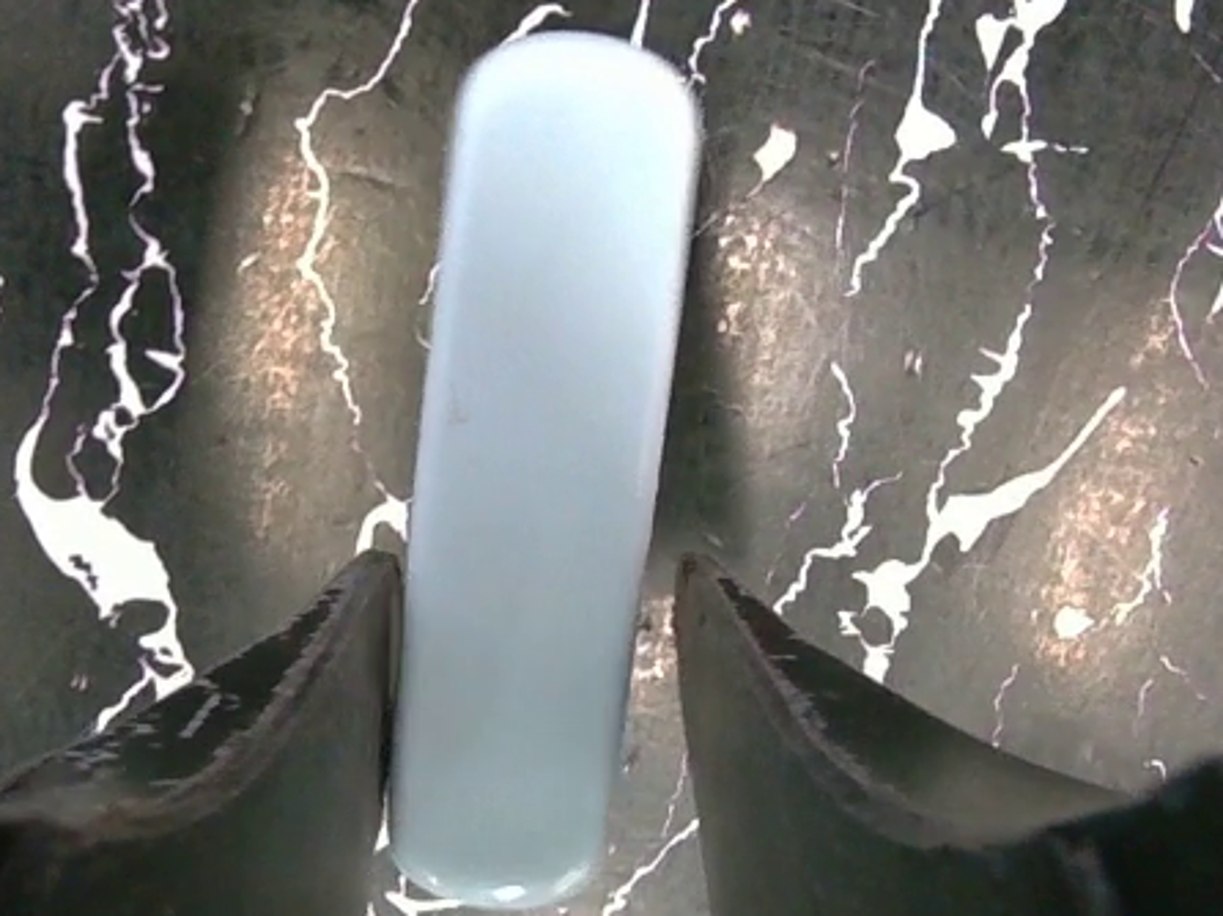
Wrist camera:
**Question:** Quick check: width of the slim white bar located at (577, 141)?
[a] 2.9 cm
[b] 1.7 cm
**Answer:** a

